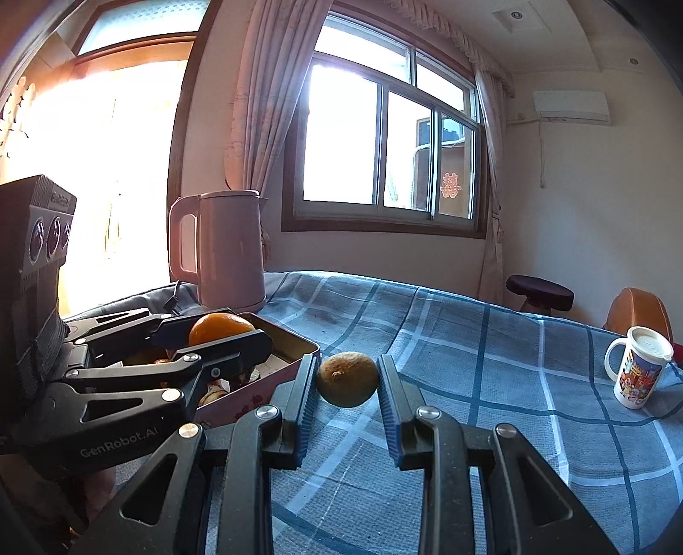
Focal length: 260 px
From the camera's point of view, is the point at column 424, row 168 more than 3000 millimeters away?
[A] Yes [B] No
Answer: [B]
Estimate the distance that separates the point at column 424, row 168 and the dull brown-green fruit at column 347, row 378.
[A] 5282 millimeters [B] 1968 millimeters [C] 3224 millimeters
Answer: [B]
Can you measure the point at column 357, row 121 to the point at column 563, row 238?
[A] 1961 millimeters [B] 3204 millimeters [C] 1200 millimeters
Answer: [A]
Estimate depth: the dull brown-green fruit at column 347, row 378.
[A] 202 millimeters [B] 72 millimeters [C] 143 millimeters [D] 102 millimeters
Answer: [D]
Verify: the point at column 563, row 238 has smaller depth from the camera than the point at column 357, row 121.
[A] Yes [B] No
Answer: [B]
